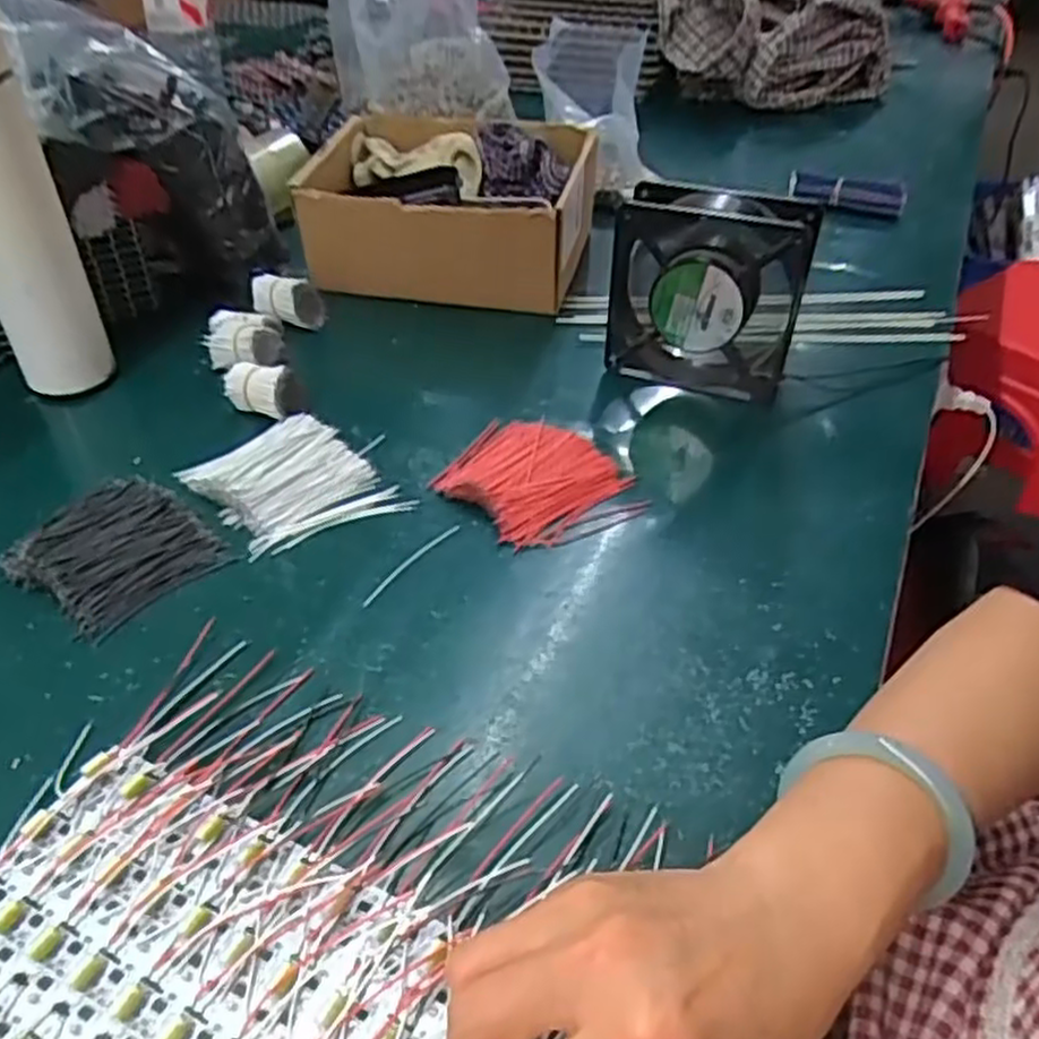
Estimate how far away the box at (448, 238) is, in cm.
69.1
